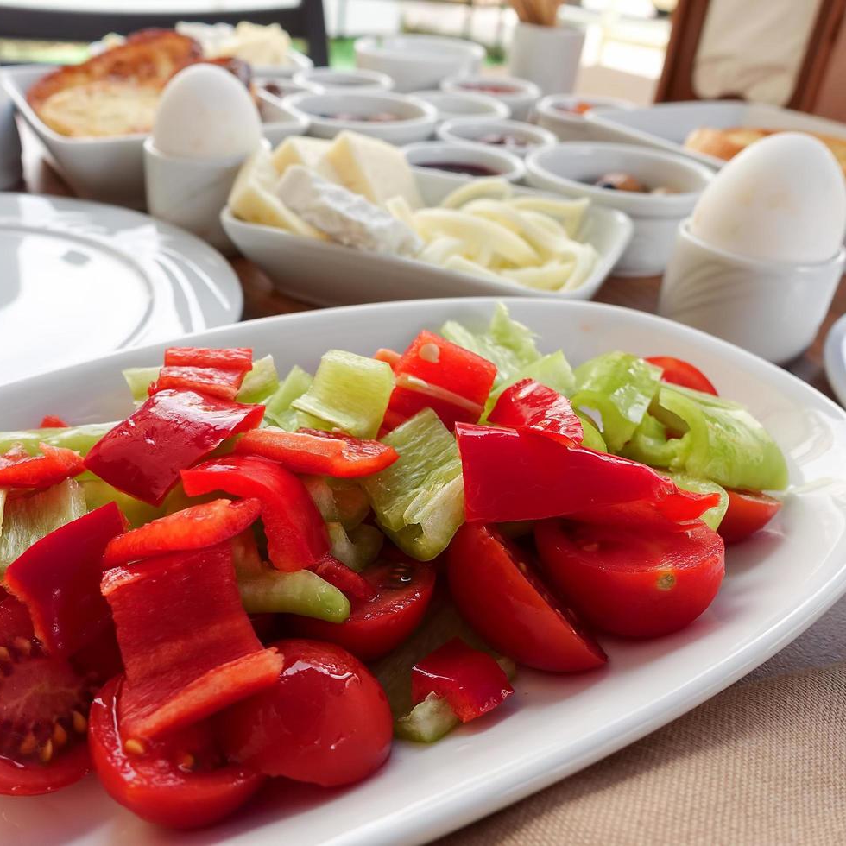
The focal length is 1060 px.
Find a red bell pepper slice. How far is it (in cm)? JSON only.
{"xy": [555, 477], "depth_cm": 24.1}
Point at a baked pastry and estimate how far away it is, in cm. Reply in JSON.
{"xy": [117, 85], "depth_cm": 53.4}
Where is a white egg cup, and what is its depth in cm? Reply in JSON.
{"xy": [748, 296], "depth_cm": 36.2}
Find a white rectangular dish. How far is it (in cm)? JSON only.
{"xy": [406, 274], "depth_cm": 36.5}
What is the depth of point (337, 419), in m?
0.261
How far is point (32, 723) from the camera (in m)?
0.224
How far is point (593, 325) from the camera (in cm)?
32.3
